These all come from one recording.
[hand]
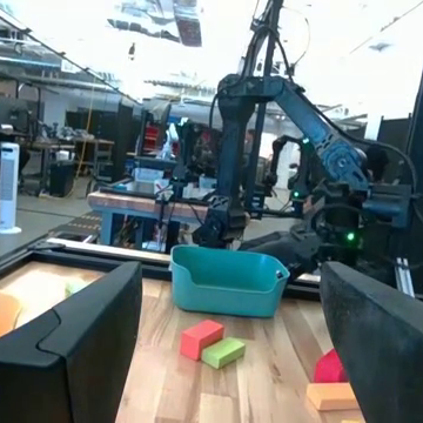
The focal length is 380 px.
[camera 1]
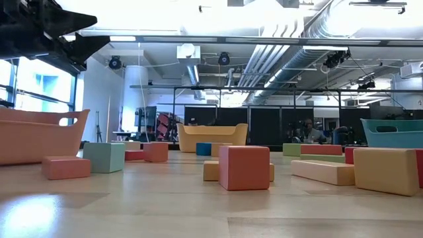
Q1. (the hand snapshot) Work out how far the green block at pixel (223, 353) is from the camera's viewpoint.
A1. around 0.492 m

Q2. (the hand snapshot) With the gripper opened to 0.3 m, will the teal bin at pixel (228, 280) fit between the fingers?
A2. yes

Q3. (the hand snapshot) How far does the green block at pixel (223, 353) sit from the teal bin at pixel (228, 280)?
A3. around 0.256 m

